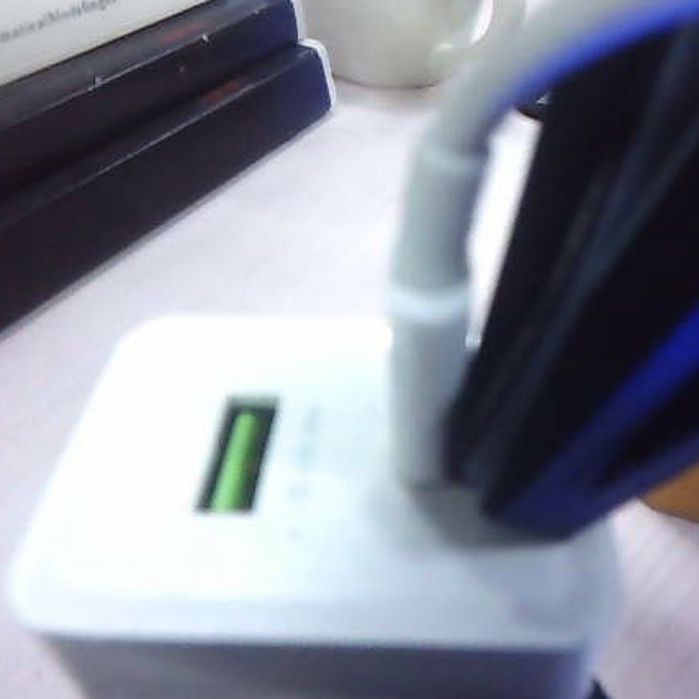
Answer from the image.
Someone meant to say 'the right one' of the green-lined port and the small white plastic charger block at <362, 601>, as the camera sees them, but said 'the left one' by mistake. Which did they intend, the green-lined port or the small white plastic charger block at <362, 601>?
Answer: the small white plastic charger block
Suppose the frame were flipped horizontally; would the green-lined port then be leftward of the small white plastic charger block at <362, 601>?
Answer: no
